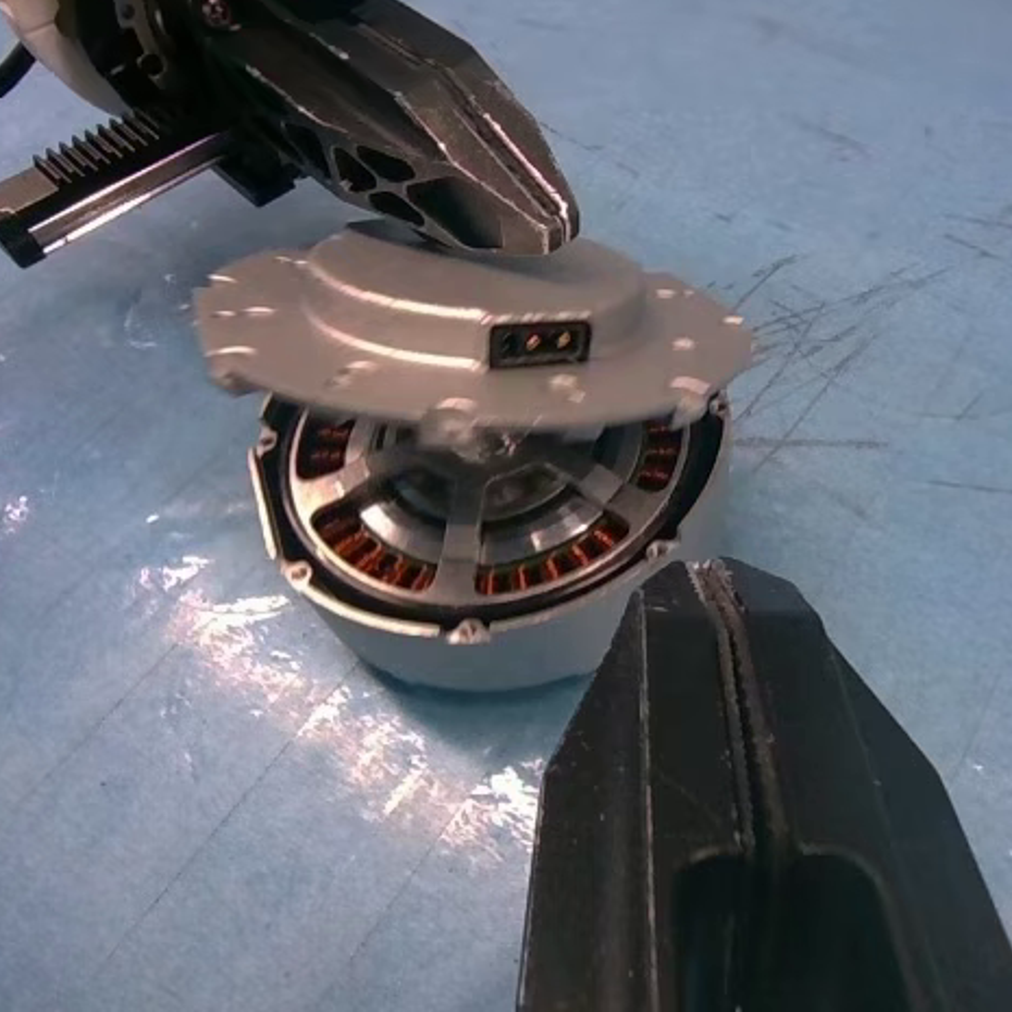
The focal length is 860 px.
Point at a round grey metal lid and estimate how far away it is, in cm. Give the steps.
Location: (471, 327)
Endpoints: (194, 313), (744, 365)
Apparent size = √((744 - 194)² + (365 - 313)²) = 552 px
True size ≈ 8.2 cm
Depth = focal length · true size / apparent size = 860 · 8.2 / 552 = 12.8 cm
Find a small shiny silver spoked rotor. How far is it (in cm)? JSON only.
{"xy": [484, 538], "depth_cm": 15.5}
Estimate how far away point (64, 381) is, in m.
0.231
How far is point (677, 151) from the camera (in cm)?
27.4
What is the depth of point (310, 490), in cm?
16.2
